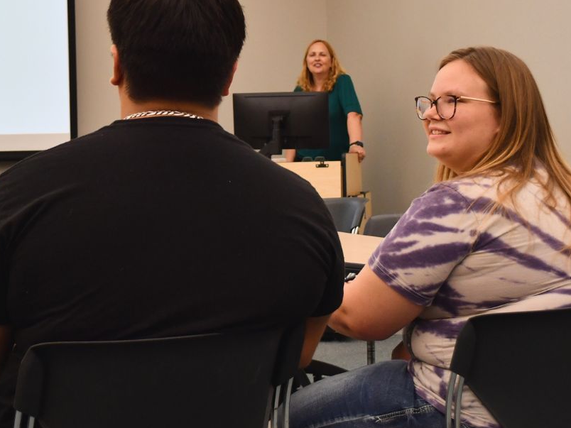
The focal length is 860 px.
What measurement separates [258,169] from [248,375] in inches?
10.9

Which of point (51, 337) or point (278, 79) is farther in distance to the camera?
point (278, 79)

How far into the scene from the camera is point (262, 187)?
1.15m

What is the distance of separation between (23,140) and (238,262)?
4.43 metres

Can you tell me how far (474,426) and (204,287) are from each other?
579 mm

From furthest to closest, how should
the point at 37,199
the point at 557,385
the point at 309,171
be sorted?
the point at 309,171, the point at 557,385, the point at 37,199

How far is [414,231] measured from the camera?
1.43 m

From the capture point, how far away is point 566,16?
418cm

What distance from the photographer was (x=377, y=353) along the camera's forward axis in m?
4.12

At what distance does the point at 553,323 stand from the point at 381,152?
4.49 m

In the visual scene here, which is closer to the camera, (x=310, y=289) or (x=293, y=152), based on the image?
(x=310, y=289)

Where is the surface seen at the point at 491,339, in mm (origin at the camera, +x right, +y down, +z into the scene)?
(313, 192, 1327)

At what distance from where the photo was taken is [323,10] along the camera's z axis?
6.32m

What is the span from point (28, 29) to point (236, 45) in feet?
14.2

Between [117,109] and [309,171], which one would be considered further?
[117,109]

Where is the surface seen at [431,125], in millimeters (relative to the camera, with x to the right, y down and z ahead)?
(278, -168, 1646)

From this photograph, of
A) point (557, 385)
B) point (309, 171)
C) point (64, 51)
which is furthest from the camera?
point (64, 51)

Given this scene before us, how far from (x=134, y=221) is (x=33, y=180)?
0.45 ft

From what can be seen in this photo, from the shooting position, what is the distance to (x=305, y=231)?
118cm

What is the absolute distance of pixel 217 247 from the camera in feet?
3.59

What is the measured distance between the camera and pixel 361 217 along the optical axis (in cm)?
346

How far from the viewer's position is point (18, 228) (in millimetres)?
1045

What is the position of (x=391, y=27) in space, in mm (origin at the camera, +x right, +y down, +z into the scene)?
(681, -1201, 5524)
